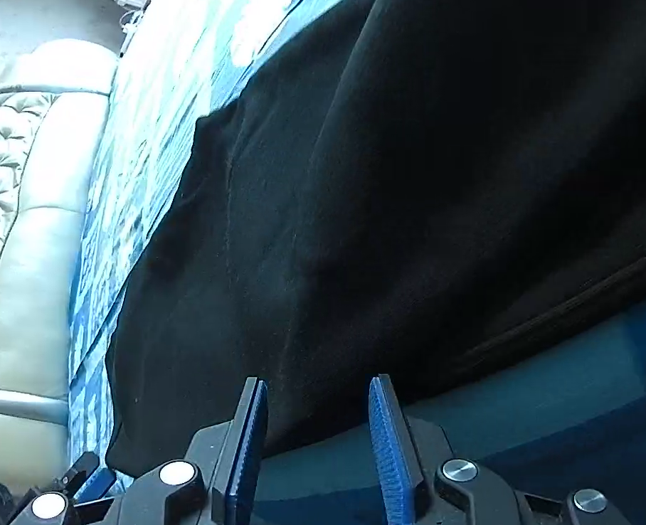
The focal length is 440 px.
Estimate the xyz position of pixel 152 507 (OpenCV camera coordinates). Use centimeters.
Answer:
(-3.1, 4.4, 6.6)

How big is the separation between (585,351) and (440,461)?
6.1 centimetres

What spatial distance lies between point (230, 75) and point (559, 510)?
0.445 m

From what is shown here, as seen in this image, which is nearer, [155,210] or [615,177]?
[615,177]

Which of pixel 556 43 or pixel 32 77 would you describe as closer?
pixel 556 43

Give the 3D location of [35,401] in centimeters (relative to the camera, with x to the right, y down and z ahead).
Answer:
(-73.8, 34.8, 89.8)

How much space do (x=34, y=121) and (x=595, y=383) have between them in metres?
1.804

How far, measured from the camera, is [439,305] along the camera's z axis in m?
0.146

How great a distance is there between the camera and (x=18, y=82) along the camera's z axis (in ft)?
4.492

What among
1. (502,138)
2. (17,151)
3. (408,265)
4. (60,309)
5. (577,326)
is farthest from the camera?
(17,151)

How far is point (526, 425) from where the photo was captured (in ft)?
0.397

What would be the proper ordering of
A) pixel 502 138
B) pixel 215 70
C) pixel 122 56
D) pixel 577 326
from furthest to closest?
pixel 122 56 > pixel 215 70 > pixel 502 138 > pixel 577 326

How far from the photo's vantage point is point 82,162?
1.327 metres

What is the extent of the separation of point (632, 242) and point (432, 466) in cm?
8.0

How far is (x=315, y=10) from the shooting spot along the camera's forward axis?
29.1 cm

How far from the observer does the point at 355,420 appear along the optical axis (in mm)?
184

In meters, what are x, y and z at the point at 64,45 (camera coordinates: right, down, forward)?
(-1.177, -1.008, 1.562)

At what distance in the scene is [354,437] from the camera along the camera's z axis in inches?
7.23

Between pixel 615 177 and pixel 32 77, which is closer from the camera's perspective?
pixel 615 177

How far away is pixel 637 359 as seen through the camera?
0.097 meters

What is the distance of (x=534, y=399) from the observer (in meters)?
0.121

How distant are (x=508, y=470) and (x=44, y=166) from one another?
1.584 m

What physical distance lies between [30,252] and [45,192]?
0.765 feet
